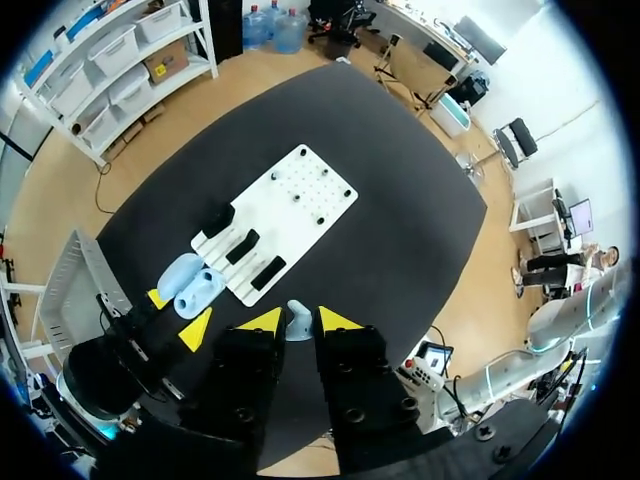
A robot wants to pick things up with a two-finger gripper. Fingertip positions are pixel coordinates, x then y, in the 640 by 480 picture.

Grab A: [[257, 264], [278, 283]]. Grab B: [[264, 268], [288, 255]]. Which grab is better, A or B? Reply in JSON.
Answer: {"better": "A", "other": "slips"}

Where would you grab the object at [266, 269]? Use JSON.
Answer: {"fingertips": [[259, 264], [277, 282]]}

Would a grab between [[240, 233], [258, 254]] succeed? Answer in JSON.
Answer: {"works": true}

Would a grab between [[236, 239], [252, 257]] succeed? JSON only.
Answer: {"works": true}

